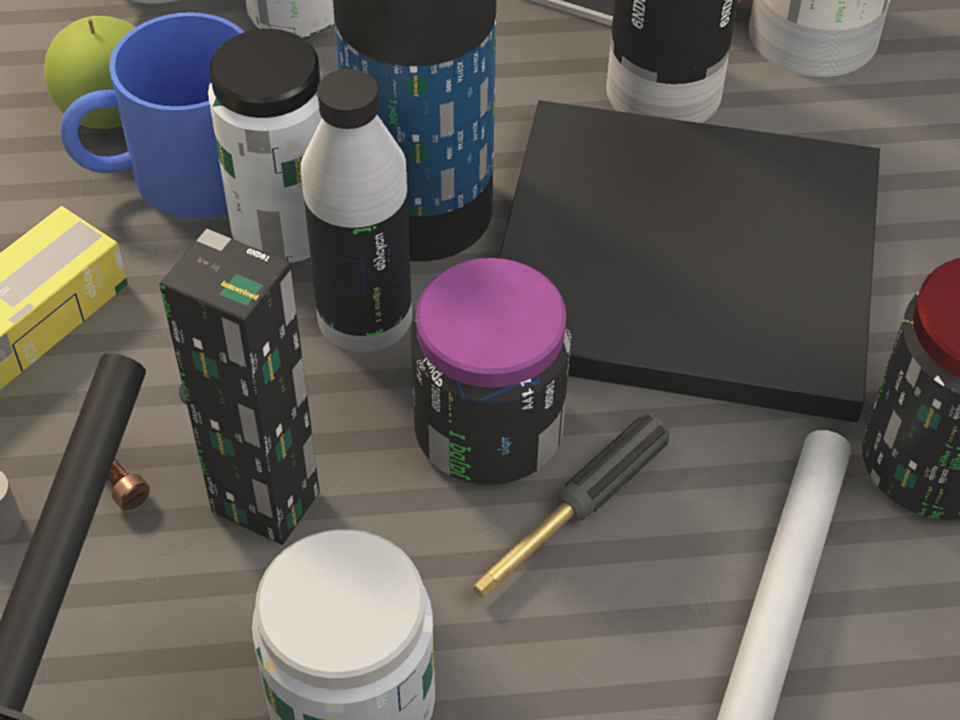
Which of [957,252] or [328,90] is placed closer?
[328,90]

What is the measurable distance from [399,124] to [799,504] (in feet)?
0.97

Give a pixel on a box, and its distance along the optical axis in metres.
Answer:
(703, 255), 0.947 metres

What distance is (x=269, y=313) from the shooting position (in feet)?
2.36

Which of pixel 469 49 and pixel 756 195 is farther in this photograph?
pixel 756 195

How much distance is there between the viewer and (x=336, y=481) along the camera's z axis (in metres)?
0.87

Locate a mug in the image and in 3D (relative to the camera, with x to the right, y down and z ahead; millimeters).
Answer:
(158, 133), at (-186, -131, 936)

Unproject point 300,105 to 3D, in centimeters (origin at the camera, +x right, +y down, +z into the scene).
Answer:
(-9.7, -13.8, 87.4)

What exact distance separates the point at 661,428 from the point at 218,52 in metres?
0.32

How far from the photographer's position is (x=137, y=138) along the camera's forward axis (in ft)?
3.12

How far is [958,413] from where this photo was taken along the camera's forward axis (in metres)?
0.78

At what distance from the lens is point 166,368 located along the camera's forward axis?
919mm

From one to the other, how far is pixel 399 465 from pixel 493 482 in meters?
0.05

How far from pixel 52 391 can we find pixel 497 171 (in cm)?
30.6

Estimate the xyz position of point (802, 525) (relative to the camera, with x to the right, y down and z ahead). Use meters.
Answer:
(0.166, 0.085, 0.828)

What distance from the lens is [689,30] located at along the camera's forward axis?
0.97 meters

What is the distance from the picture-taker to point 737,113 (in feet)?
3.45

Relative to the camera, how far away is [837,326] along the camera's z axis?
915 millimetres
